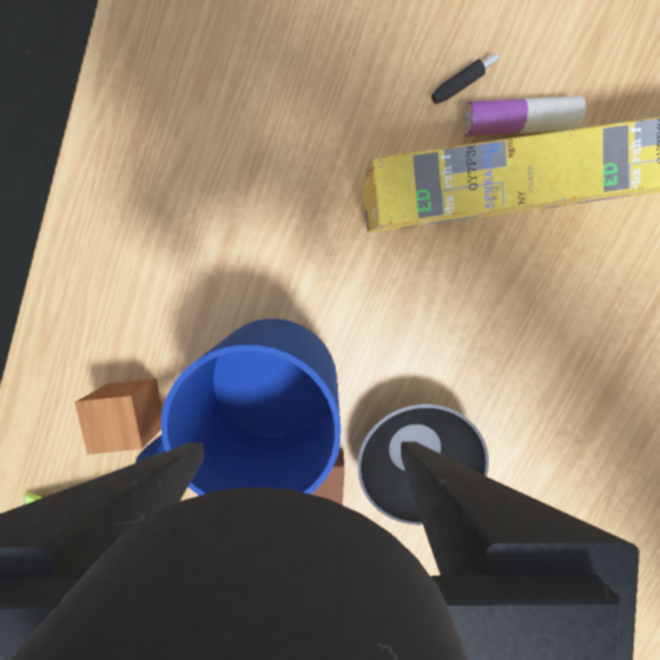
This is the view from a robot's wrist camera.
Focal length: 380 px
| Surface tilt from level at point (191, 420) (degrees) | 90 degrees |
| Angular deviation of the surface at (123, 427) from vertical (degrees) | 90 degrees |
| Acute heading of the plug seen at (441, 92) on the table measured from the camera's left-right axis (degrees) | 33 degrees |
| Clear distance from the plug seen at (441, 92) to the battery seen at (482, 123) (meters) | 0.009 m |
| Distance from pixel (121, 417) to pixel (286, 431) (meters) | 0.105 m |
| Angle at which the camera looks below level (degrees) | 79 degrees |
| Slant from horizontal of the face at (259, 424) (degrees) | 0 degrees |
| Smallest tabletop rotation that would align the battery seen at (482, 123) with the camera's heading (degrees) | 88 degrees |
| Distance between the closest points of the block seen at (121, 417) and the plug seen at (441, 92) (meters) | 0.254 m |
